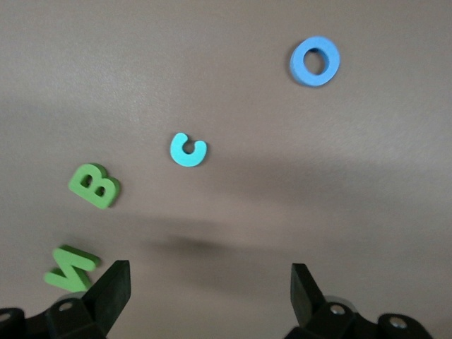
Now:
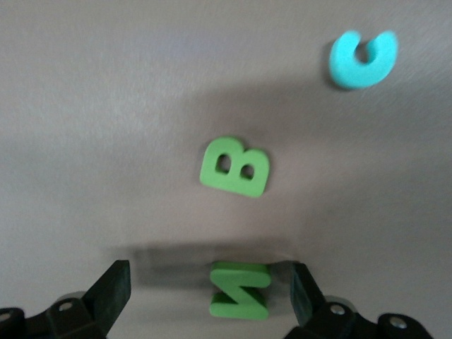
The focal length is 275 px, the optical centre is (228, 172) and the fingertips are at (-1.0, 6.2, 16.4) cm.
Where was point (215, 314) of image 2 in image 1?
[48, 281]
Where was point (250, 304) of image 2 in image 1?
[75, 280]
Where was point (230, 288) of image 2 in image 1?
[64, 265]
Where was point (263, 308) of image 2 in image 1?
[83, 286]
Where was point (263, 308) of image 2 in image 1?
[82, 285]
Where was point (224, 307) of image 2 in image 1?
[57, 278]
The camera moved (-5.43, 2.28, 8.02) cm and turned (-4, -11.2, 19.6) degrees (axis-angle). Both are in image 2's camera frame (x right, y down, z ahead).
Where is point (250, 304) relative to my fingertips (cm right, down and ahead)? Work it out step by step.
Match in image 1: (75, 280)
Lens distortion: small
Corrected for the turn = (75, 280) rotated by (4, 11.2, -19.6) degrees = (178, 284)
Shift in x = 178 - 250 = -72 px
Pixels from centre = 178 - 228 = -50 px
Depth = (focal length * move right - pixels from centre * move ahead) / shift = (275 * (-5.43) - (-50) * 8.02) / (-72) = (-1493.25 - (-401)) / (-72) = -1092.25 / (-72) = 15.2 cm
Right of the camera = (x - centre x) * depth / focal length = (250 - 228) * 15.2 / 275 = 1.2 cm
Down from the camera = (y - centre y) * depth / focal length = (304 - 172) * 15.2 / 275 = 7.3 cm
From the fingertips = (right, down, depth) - fingertips = (1.2, 7.3, 15.2) - (-1.0, 6.2, 16.4) = (2.2, 1.1, -1.2) cm
Would the fingertips close on that exact spot? maybe
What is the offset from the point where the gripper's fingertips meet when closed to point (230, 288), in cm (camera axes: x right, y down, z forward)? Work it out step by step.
Match in image 1: (64, 265)
Lens distortion: small
Corrected for the turn = (64, 265) rotated by (4, 11.2, -19.6) degrees = (164, 274)
Shift in x = 164 - 230 = -66 px
Pixels from centre = 164 - 228 = -64 px
Depth = (focal length * move right - pixels from centre * move ahead) / shift = (275 * (-5.43) - (-64) * 8.02) / (-66) = (-1493.25 - (-513.28)) / (-66) = -979.97 / (-66) = 14.8 cm
Right of the camera = (x - centre x) * depth / focal length = (230 - 228) * 14.8 / 275 = 0.1 cm
Down from the camera = (y - centre y) * depth / focal length = (288 - 172) * 14.8 / 275 = 6.2 cm
From the fingertips = (right, down, depth) - fingertips = (0.1, 6.2, 14.8) - (-1.0, 6.2, 16.4) = (1.1, 0.0, -1.6) cm
Would the fingertips close on that exact spot? yes
